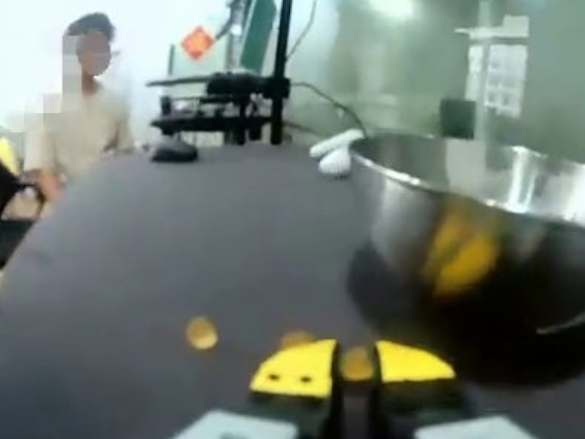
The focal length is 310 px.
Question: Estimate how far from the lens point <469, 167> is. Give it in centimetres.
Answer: 21.3 cm

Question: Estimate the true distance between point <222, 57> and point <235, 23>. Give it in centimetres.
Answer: 271.0 cm

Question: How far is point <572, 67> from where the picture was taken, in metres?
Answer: 0.296 m

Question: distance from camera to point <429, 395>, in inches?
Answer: 2.8 in

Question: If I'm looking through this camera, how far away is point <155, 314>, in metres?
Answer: 0.163 m

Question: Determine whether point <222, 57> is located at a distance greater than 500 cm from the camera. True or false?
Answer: false

